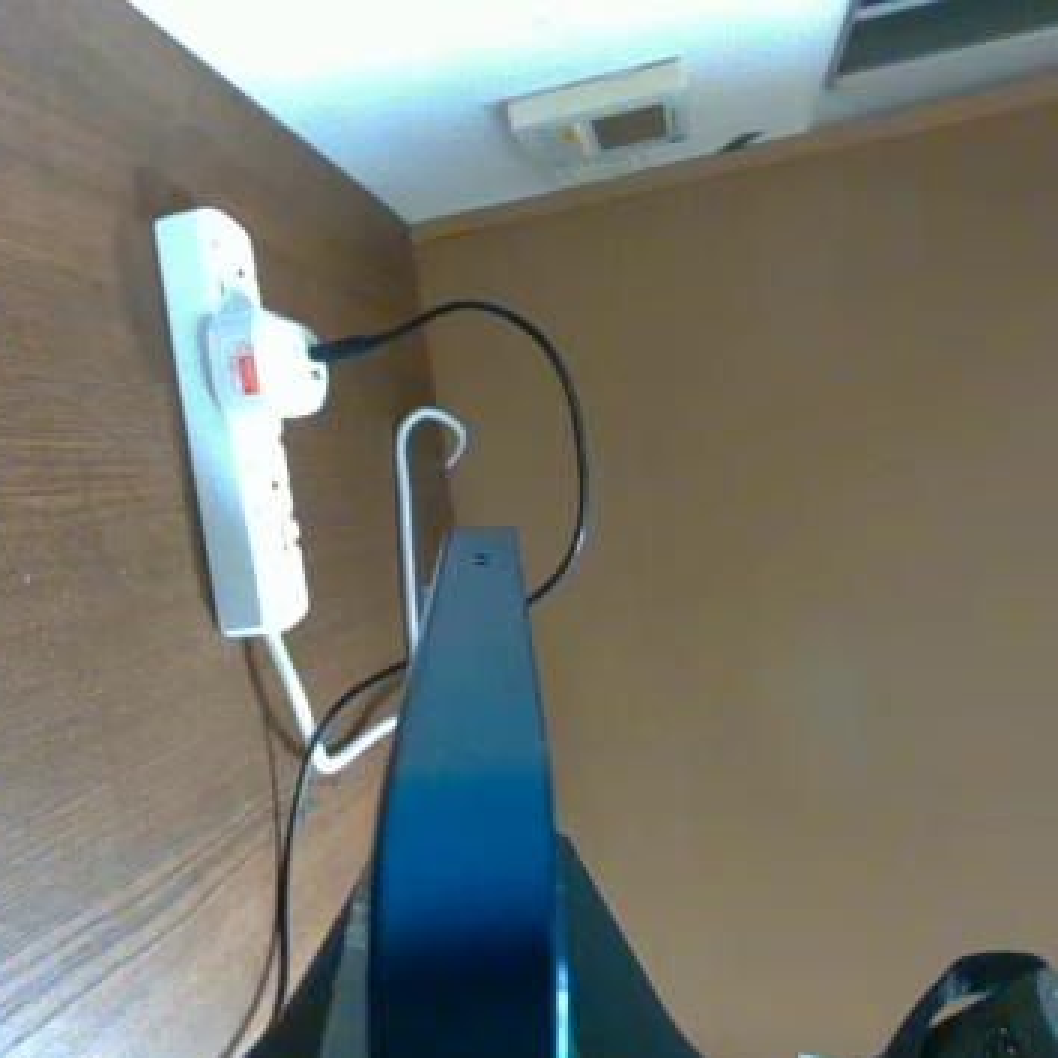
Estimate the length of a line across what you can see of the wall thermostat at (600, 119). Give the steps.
True span: about 12.0 cm
Edge pixels: (517, 140), (685, 99)
Span in the image = sqrt((685 - 517)^2 + (140 - 99)^2) = 173 px
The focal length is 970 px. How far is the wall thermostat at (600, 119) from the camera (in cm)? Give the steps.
Depth = focal length * true span / span in the image = 970 * 12.0 / 173 = 67.3 cm
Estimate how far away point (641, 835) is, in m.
0.879
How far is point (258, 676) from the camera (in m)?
0.493
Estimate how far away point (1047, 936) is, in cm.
80.9
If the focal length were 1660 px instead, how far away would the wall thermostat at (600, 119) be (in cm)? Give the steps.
Depth = focal length * true span / span in the image = 1660 * 12.0 / 173 = 115.1 cm
